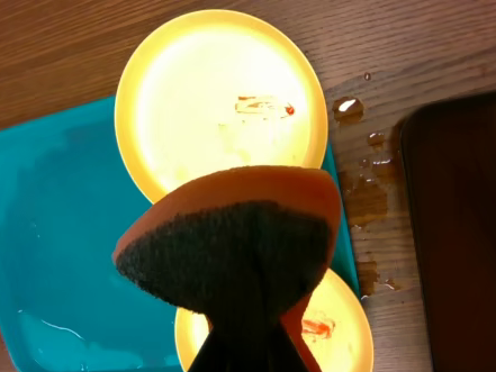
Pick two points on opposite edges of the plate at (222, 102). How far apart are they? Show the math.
Physical size ~ 17.7 cm
Edge pixels: (115, 119), (316, 77)
Apparent size = sqrt((316 - 115)**2 + (119 - 77)**2) = 205 px
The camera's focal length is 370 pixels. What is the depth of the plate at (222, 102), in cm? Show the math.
Depth = focal length * physical size / apparent size = 370 * 17.7 / 205 = 31.9 cm
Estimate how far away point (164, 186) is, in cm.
34.6
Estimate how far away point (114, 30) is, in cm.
34.4
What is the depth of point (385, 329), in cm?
34.1
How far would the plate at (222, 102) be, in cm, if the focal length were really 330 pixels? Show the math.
Depth = focal length * physical size / apparent size = 330 * 17.7 / 205 = 28.5 cm
